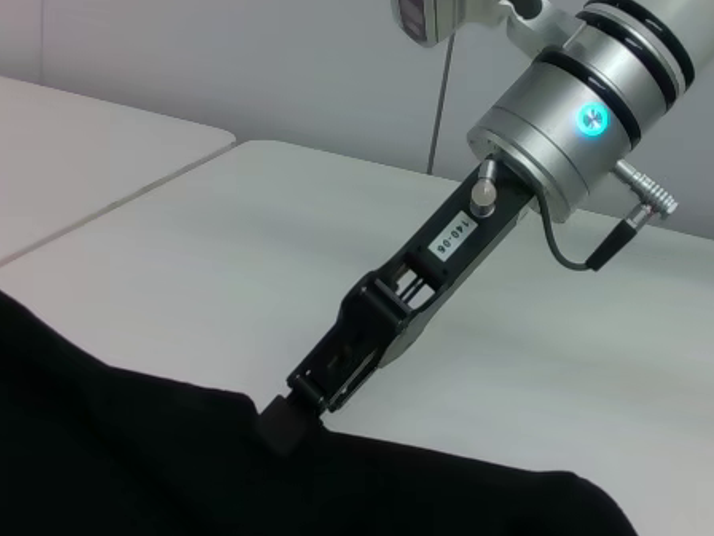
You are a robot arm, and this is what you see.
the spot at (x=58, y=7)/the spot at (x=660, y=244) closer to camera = The spot at (x=660, y=244)
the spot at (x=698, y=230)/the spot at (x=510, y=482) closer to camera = The spot at (x=510, y=482)
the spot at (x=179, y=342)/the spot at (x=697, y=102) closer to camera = The spot at (x=179, y=342)
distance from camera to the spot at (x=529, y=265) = 666 mm
